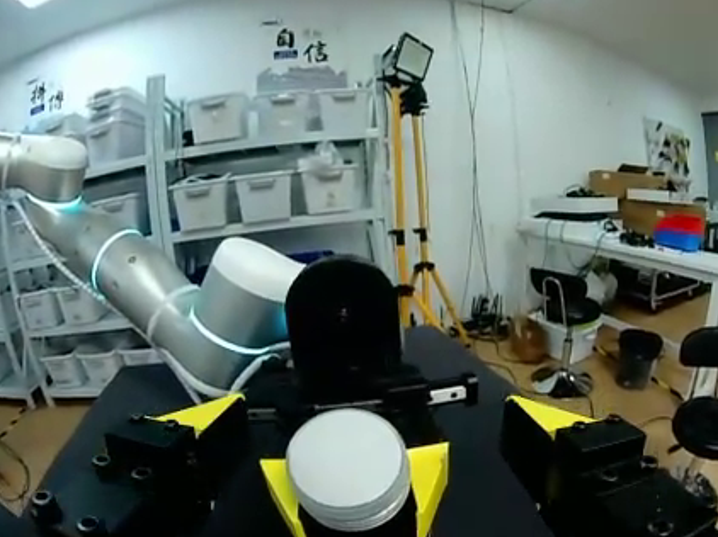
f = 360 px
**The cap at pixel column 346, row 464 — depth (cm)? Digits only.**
10.0

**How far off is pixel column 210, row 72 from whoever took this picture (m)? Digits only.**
1.929

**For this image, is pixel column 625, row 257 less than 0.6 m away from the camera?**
no

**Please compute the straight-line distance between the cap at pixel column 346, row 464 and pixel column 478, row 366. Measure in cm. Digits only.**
50.4

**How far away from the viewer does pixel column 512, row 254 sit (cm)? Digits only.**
259.1

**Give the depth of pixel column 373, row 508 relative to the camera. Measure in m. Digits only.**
0.092

